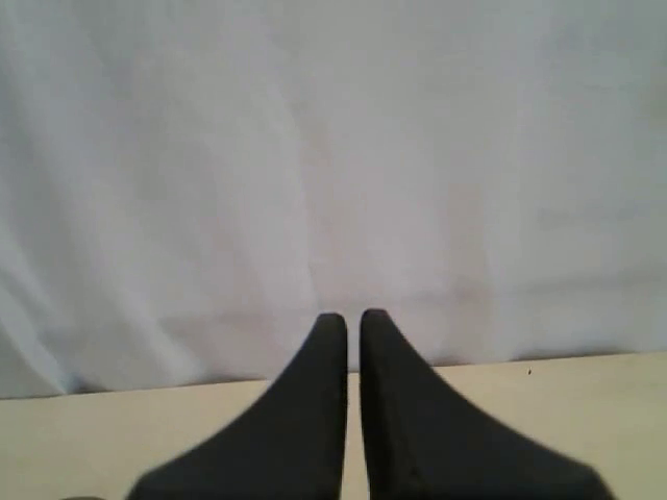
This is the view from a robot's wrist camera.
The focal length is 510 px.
dist pixel column 179, row 366 to pixel column 475, row 291 (m):
0.429
proximity winner pixel column 560, row 379 vs pixel column 179, row 366:
pixel column 560, row 379
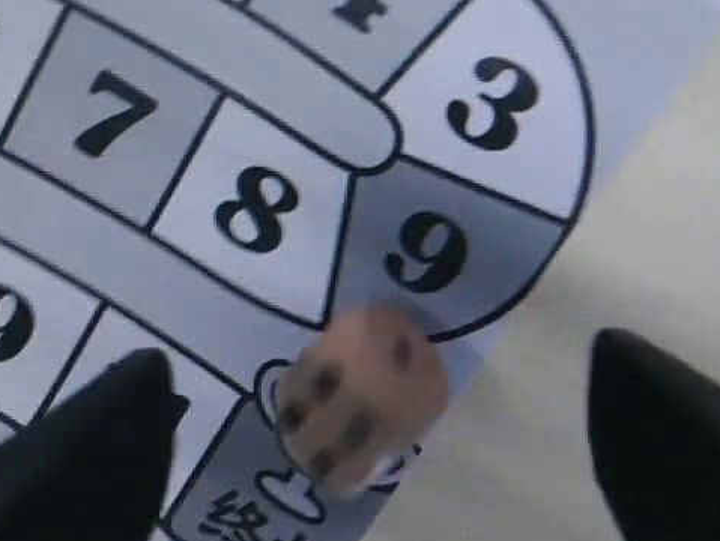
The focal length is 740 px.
dist pixel column 122, row 433 to pixel column 196, row 346 (m):
0.107
